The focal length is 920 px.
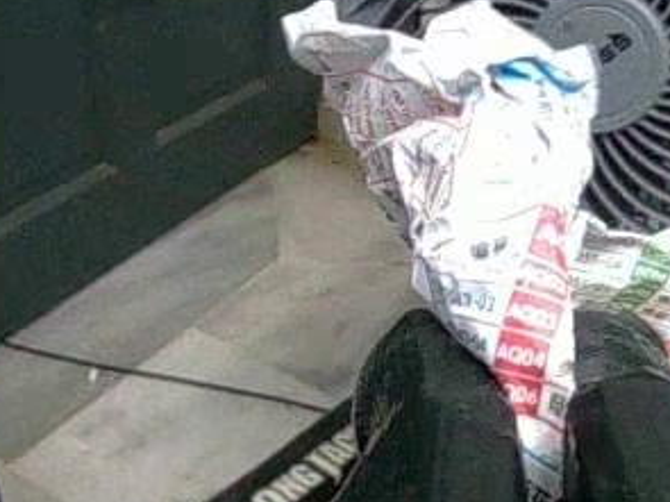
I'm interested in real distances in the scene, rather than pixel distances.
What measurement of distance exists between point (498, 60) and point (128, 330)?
1135mm

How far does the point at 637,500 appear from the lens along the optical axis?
0.06 m

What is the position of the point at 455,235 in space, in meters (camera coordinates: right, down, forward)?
(0.011, -0.001, 0.082)

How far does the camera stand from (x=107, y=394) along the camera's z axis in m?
1.11

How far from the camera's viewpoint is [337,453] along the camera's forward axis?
0.87 metres

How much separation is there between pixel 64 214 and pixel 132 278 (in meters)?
0.14

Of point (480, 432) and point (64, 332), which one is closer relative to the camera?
point (480, 432)

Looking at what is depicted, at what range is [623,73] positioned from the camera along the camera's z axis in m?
0.39

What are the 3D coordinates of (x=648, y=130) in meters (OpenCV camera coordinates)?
(0.142, -0.055, 0.402)

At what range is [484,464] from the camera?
6.3cm

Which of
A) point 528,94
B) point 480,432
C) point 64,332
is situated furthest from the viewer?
point 64,332

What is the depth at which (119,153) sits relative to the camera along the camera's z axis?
3.949 ft

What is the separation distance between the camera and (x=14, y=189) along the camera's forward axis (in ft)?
3.60

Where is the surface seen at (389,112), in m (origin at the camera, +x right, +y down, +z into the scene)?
(0.006, -0.016, 0.107)

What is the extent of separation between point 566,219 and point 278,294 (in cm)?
117.7

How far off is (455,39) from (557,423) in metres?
0.05

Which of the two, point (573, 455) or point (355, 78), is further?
point (355, 78)

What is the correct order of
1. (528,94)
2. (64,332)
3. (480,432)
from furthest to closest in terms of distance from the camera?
1. (64,332)
2. (528,94)
3. (480,432)

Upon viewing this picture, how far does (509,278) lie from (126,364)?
1113 millimetres

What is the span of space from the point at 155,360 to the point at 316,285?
0.800 ft

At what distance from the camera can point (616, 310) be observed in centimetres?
9.1

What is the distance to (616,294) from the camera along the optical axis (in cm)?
10.3

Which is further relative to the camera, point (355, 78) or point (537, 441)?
point (355, 78)
